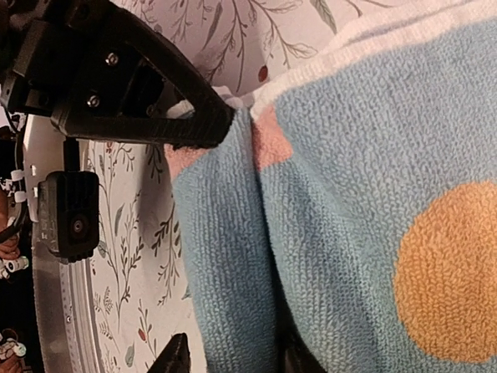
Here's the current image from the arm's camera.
Input: Fingertips to the blue towel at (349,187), what's the distance in cm?
Output: 6.6 centimeters
